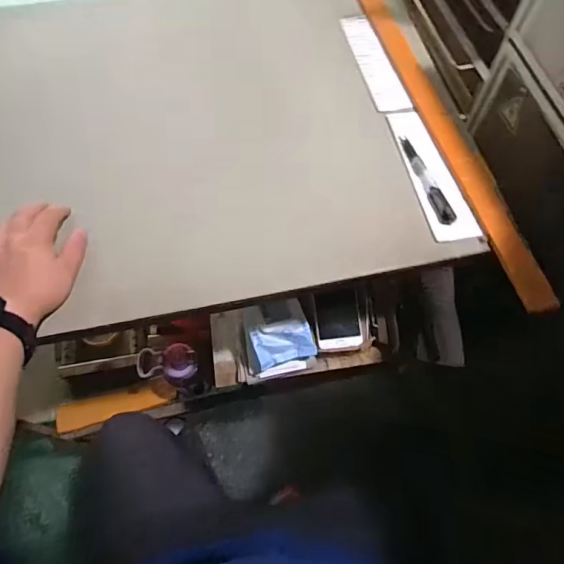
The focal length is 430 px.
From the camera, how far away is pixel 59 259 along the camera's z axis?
19.47 inches

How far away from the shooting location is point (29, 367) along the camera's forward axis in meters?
0.994

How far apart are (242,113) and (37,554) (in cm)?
120.1

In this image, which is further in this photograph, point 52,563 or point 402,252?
point 52,563

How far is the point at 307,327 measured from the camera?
25.26 inches

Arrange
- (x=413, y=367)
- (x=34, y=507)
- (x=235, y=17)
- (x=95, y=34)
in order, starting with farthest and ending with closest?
(x=34, y=507), (x=413, y=367), (x=235, y=17), (x=95, y=34)

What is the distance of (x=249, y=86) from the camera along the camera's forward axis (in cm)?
76.7

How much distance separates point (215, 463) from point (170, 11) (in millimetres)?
1039

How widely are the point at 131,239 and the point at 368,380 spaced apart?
534 millimetres

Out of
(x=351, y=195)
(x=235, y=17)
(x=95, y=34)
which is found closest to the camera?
(x=351, y=195)

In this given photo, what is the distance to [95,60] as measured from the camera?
25.70 inches

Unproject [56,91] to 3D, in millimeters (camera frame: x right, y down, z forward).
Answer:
(-329, -279, 627)

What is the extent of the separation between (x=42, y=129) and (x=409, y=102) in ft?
1.725

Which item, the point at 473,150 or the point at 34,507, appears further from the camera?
the point at 34,507

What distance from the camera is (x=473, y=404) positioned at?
744 mm

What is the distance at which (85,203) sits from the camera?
0.674m

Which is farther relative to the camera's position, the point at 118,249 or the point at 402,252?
the point at 118,249

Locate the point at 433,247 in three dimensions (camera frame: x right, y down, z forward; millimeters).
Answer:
(176, -40, 498)

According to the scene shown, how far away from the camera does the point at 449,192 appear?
534 millimetres

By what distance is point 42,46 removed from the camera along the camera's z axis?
606 mm

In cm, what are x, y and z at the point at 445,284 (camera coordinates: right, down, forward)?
(25.7, 0.3, 67.4)

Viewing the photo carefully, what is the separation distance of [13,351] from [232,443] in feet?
2.886

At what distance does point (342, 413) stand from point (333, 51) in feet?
2.272
